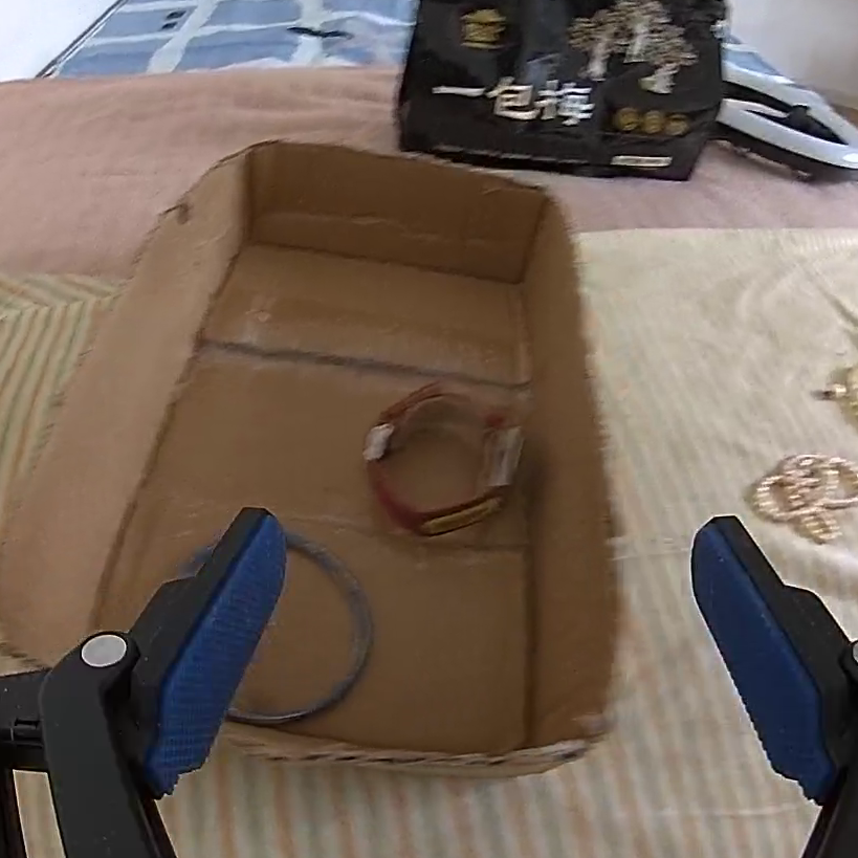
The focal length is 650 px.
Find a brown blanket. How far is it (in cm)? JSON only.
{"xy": [51, 175], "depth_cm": 36.4}
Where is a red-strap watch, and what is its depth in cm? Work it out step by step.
Location: (500, 449)
Edges: (368, 434), (507, 490)
Size in pixels = sqrt((507 - 368)^2 + (490 - 434)^2) = 150 px
Physical size ≈ 5.6 cm
Depth = focal length * physical size / size in pixels = 650 * 5.6 / 150 = 24.3 cm
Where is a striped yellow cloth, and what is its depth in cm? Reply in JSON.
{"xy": [320, 856], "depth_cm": 15.0}
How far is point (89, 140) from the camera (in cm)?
40.1
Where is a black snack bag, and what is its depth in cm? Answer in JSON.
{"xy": [564, 66], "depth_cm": 41.4}
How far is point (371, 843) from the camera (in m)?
0.157
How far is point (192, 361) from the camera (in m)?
0.270
